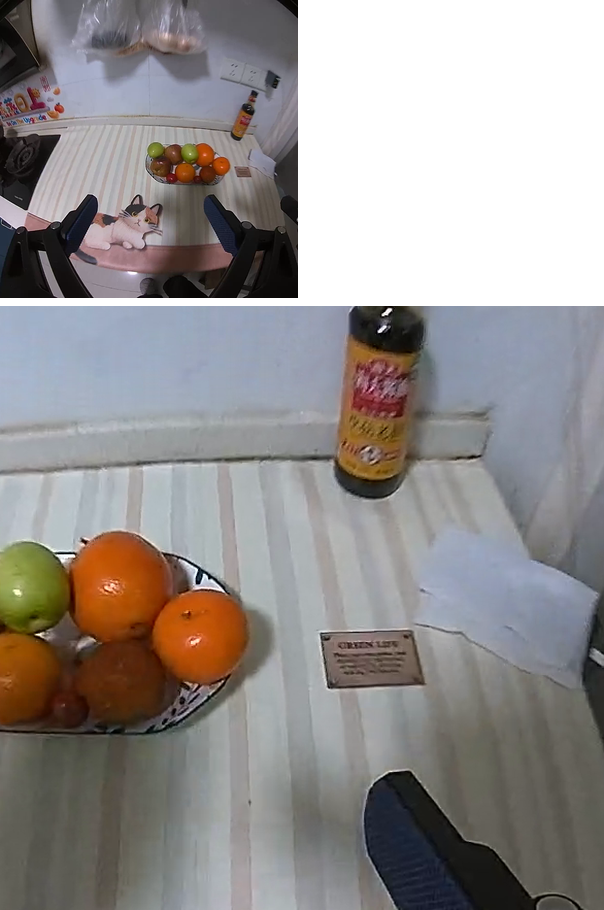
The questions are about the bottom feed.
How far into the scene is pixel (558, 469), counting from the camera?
Close to 0.551 m.
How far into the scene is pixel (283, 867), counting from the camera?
Close to 0.370 m.
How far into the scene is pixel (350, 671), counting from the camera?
Close to 0.465 m.
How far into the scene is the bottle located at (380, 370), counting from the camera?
Close to 0.479 m.
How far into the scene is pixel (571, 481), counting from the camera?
Close to 0.536 m.
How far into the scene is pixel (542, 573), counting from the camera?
Close to 0.507 m.
